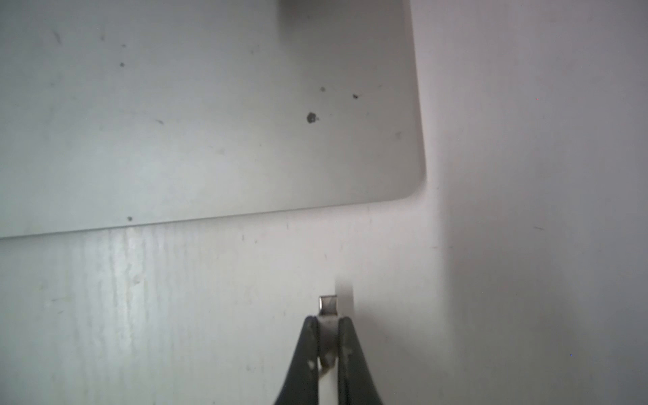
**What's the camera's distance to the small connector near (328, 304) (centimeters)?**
Estimated at 9.9 cm.

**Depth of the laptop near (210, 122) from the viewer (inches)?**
Roughly 3.5 in from the viewpoint.

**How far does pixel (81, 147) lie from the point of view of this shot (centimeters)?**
Close to 8.4 cm.

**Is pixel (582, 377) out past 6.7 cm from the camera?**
Yes

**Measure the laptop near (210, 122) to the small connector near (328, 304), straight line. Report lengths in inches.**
~3.4 in

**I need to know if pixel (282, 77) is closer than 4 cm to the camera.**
No

